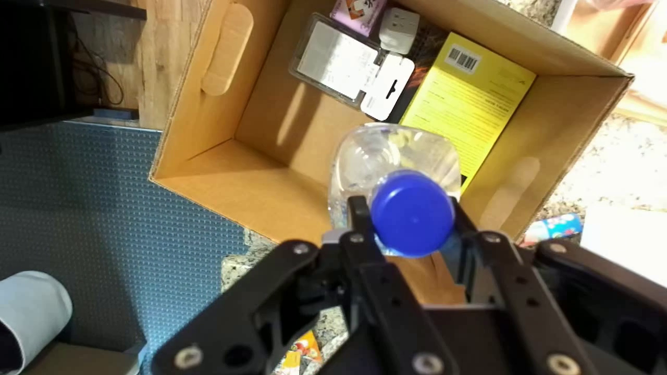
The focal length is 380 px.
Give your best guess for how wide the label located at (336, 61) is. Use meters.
Something like 0.100 m.

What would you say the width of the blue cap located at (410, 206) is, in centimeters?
roughly 3.1 cm

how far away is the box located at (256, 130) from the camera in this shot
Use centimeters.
I'd say 64.6 cm.

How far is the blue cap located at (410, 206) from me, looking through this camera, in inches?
The depth is 5.6 in.

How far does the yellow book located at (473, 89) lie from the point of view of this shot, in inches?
It's 21.9 in away.

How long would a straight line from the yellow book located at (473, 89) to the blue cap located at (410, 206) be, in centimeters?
Around 47.3 cm, point to point.

